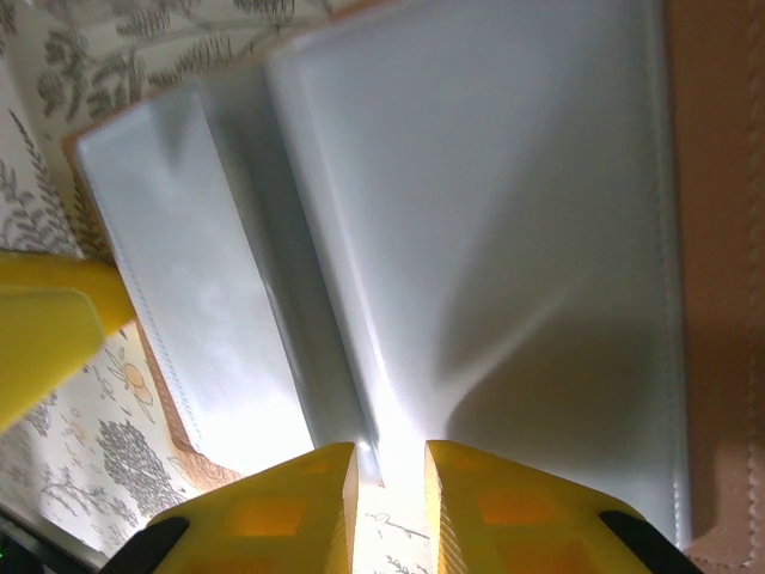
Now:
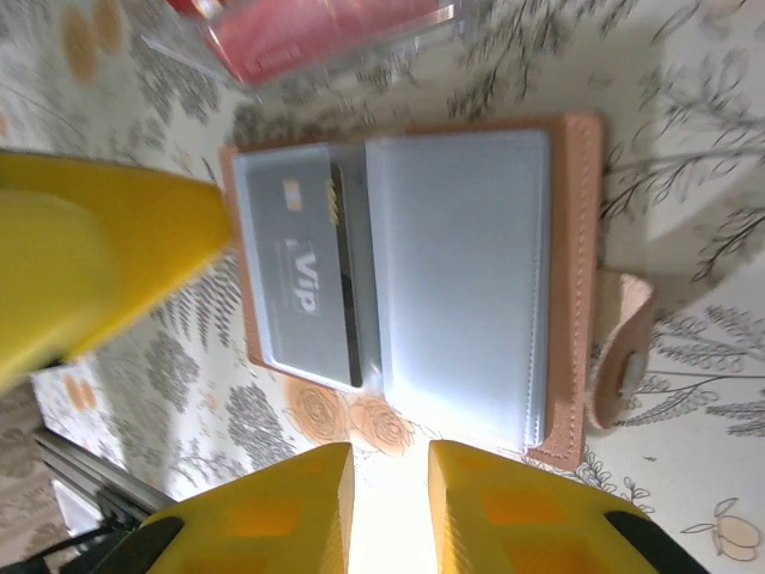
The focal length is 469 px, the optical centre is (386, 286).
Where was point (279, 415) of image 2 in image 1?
[164, 462]
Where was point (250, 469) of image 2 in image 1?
[136, 509]
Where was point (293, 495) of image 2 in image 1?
on the gripper
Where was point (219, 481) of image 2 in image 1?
[102, 515]
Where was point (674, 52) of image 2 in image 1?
out of view
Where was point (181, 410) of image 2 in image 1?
[42, 433]
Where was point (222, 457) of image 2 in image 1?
[102, 492]
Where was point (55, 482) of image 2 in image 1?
out of view
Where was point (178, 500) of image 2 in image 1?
[58, 524]
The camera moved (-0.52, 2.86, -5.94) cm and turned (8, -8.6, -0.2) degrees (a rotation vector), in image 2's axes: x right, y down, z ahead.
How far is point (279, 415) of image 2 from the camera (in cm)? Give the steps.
In image 1: (164, 462)
Lens distortion: small
With the camera's turn undone = (164, 462) rotated by (-8, 8.6, 0.2) degrees = (233, 528)
Shift in y = 528 - 415 = 113 px
Pixels from centre = 528 - 286 = 242 px
Depth = (focal length * move down - pixels from centre * move ahead) / shift = (469 * 2.86 - 242 * (-5.94)) / 113 = (1341.34 - (-1437.48)) / 113 = 2778.82 / 113 = 24.6 cm
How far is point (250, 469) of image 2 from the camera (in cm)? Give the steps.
In image 1: (136, 509)
Lens distortion: small
With the camera's turn undone = (136, 509) rotated by (-8, 8.6, 0.2) degrees = (204, 576)
Shift in y = 576 - 469 = 107 px
Pixels from centre = 576 - 286 = 290 px
Depth = (focal length * move down - pixels from centre * move ahead) / shift = (469 * 2.86 - 290 * (-5.94)) / 107 = (1341.34 - (-1722.6)) / 107 = 3063.94 / 107 = 28.6 cm
